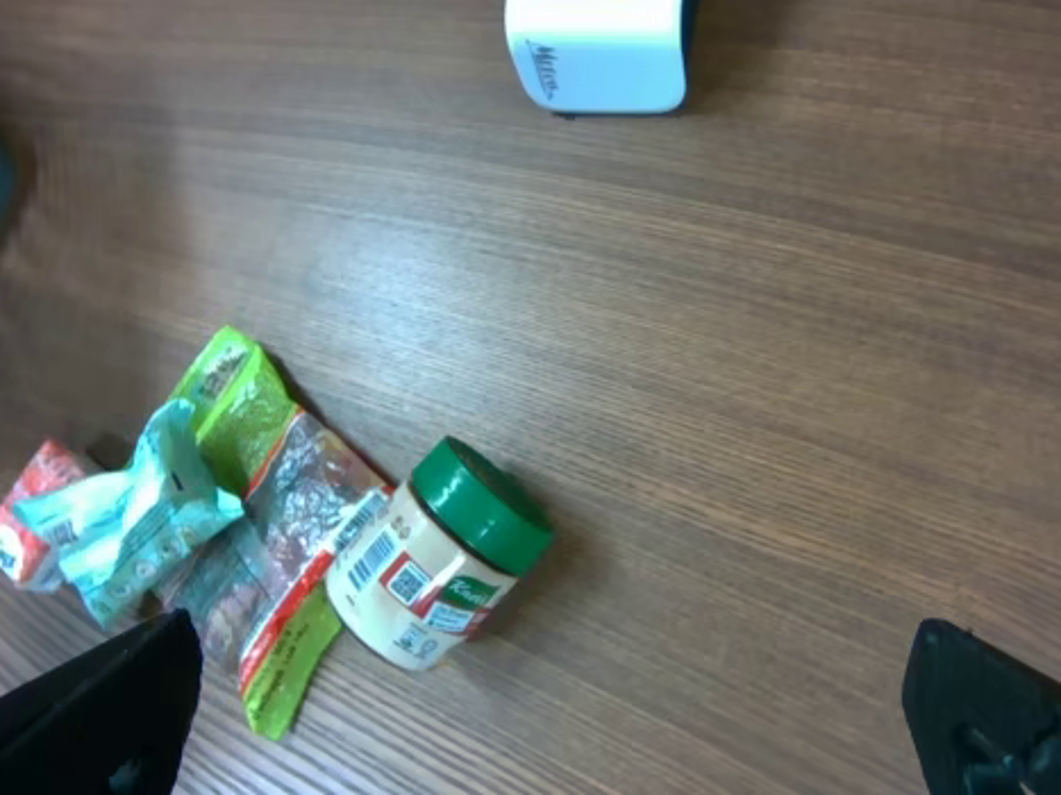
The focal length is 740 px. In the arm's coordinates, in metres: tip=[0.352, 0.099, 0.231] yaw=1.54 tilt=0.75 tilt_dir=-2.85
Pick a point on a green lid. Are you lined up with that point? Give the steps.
Green lid: at (485, 509)
Spot straight below the gripper: (711, 612)
Gap right in the image ≈ -0.082 m
Gap up in the image ≈ 0.039 m
Image right, in the arm's axes = (cos(yaw), sin(yaw)) = (cos(1.54), sin(1.54)) = (0.031, 1.000)
Image up, in the arm's axes = (-sin(yaw), cos(yaw)) = (-1.000, 0.031)
Move = gap right × image right + gap up × image up = -0.082 × (0.031, 1.000) + 0.039 × (-1.000, 0.031) = (-0.042, -0.081) m
New position = tip + move = (0.352, 0.099) + (-0.042, -0.081) = (0.310, 0.018) m
Distance to move = √((-0.042)² + (-0.081)²) = 0.091 m
Lined up (within 0.02 m)? 0.091 ≥ 0.02, so no
